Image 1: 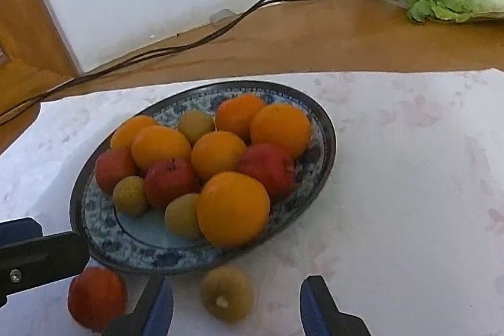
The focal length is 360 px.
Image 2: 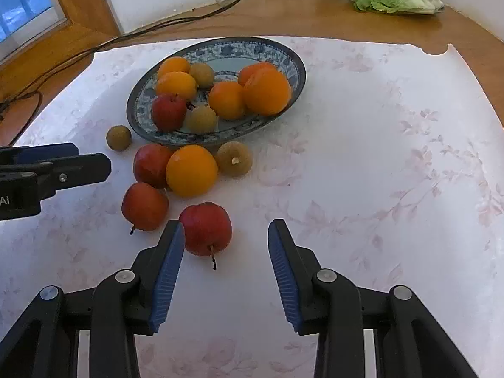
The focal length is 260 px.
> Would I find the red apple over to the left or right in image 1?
left
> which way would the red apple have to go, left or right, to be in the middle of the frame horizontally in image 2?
right
